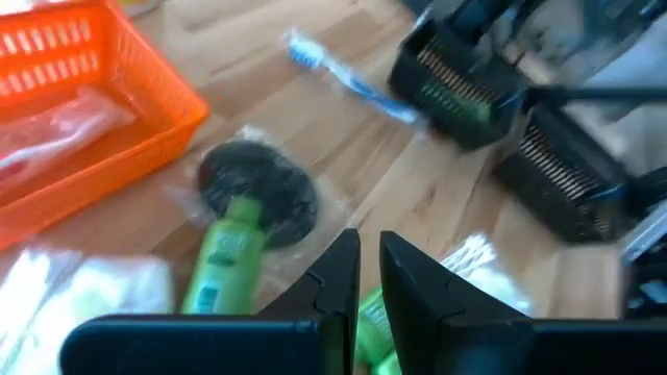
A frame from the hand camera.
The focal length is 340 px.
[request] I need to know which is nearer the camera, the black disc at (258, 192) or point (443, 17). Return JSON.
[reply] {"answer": "black disc at (258, 192)"}
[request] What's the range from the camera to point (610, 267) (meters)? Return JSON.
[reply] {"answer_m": 0.432}
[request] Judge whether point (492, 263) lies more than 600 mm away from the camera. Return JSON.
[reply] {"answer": false}
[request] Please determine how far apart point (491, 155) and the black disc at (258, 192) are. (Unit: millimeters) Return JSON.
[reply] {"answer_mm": 312}
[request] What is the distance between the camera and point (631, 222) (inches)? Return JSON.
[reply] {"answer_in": 19.1}
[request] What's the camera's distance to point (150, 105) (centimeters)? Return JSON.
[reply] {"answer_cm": 24.3}
